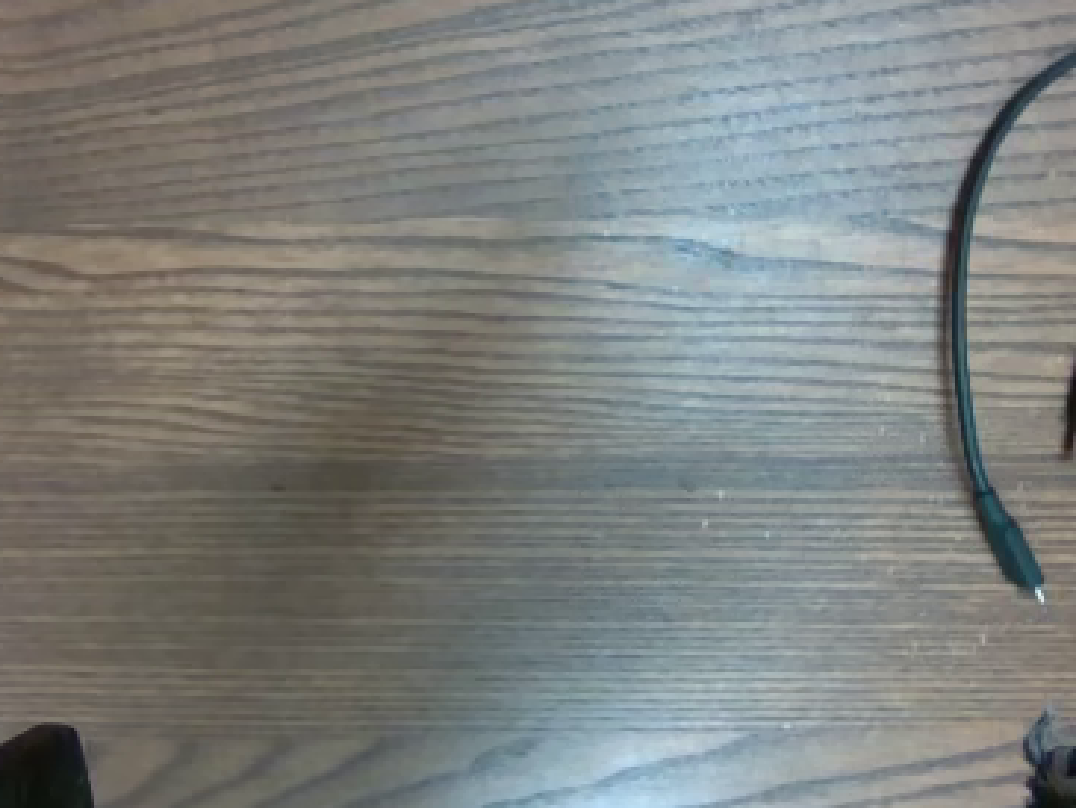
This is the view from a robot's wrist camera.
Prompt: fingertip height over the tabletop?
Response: I'd estimate 20.7 centimeters.

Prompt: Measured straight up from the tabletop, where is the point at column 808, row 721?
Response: It's 0.0 centimeters up.

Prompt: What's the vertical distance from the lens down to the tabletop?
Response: The camera is at 29.7 centimeters.

